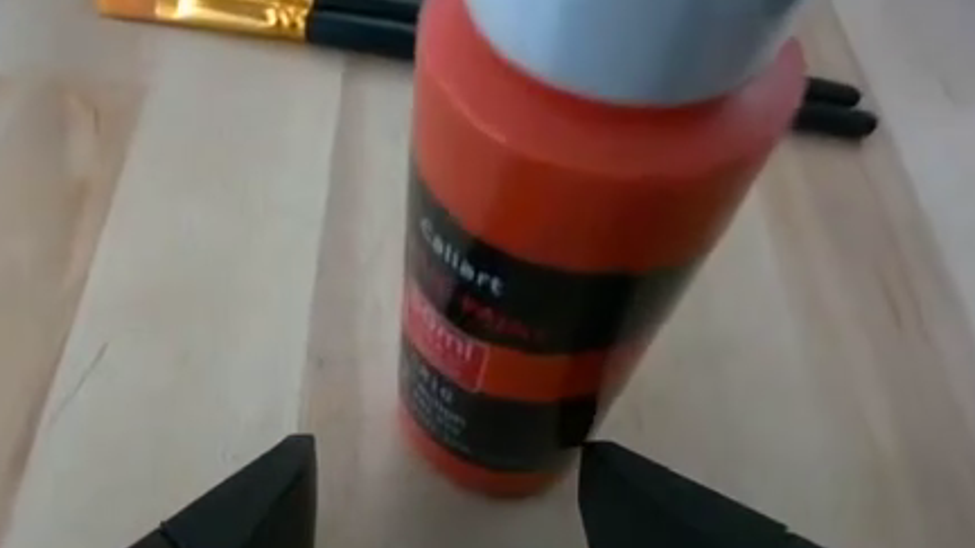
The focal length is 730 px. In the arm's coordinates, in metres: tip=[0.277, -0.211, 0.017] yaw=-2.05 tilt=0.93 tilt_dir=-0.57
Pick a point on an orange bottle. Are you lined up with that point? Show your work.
Orange bottle: pixel (560, 222)
Where the gripper would land if it went straight down: (450, 468)
Offset right in the picture ≈ 0.000 m
Offset up in the picture ≈ -0.001 m
Picture right, in the arm's axes = (cos(yaw), sin(yaw)) = (cos(-2.05), sin(-2.05)) = (-0.461, -0.887)
Picture up, in the arm's axes = (-sin(yaw), cos(yaw)) = (0.887, -0.461)
Move = offset right × picture right + offset up × picture up = 0.000 × (-0.461, -0.887) + (-0.001) × (0.887, -0.461) = (-0.001, 0.000) m
Goal = tip + move = (0.277, -0.211) + (-0.001, 0.000) = (0.276, -0.211) m
Length of the move = √((-0.001)² + 0.000²) = 0.001 m
Lined up (within 0.02 m)? 0.001 < 0.02, so yes
